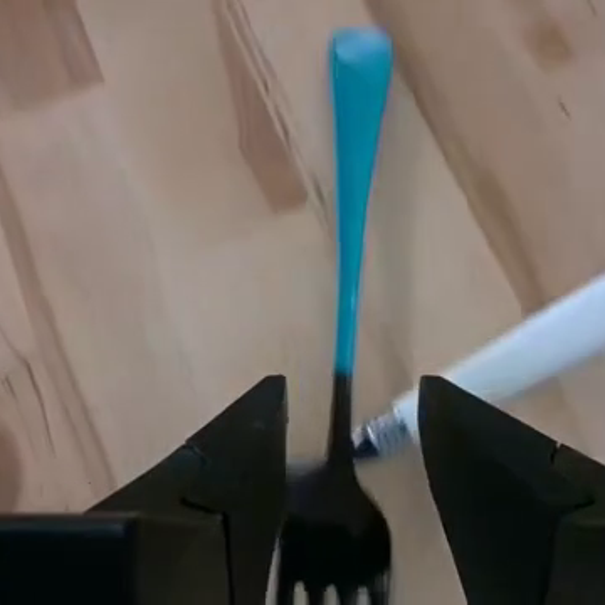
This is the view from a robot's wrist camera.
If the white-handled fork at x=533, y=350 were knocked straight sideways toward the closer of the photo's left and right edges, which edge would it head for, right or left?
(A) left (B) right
B
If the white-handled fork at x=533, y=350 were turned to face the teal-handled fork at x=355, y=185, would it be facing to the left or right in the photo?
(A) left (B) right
A
